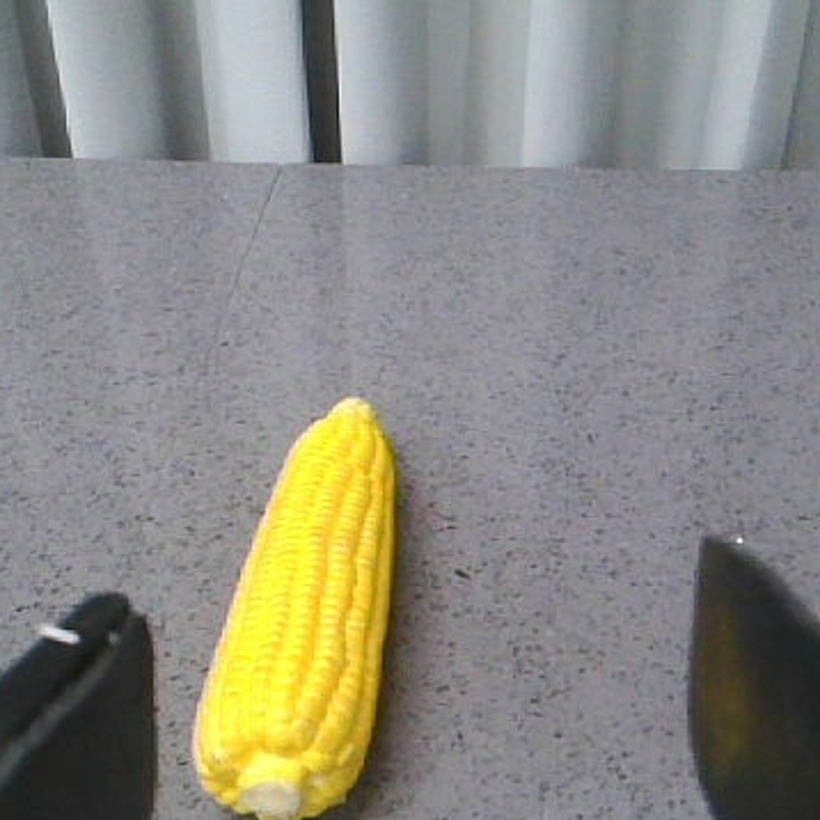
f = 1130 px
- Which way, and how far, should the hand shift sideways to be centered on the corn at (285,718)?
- 3.7 cm to the left.
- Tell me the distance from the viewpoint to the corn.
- ~30.3 cm.
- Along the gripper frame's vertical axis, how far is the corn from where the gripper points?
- 12.6 cm down.
